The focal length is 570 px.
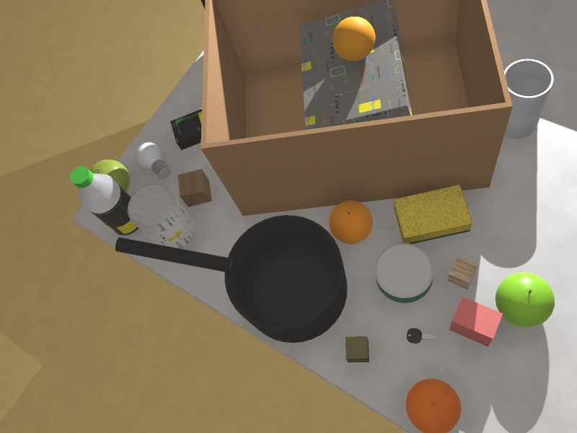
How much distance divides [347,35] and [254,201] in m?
0.290

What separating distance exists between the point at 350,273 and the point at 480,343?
212 mm

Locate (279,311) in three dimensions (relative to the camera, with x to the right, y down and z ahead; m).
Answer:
(-0.014, 0.145, 0.874)

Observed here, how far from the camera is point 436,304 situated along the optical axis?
2.749 feet

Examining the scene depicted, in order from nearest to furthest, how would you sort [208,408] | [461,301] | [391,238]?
[461,301], [391,238], [208,408]

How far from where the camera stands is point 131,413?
4.897 feet

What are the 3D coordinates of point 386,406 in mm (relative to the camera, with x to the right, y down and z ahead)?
(136, 265, 793)

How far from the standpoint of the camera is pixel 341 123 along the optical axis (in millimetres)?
835

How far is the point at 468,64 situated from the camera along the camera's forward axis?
36.10 inches

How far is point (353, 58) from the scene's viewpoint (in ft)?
2.720

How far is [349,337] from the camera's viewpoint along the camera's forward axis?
2.661 feet

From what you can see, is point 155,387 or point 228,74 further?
point 155,387

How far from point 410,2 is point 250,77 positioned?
317 mm

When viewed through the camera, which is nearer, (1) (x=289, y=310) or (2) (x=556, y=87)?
(1) (x=289, y=310)

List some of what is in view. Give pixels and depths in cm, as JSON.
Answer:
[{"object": "bulb", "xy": [152, 159], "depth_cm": 99.5}, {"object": "sponge", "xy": [433, 214], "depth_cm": 86.0}]

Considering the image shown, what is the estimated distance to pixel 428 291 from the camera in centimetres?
84.8

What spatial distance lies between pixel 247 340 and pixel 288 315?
67.9 centimetres

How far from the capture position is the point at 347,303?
0.863 m
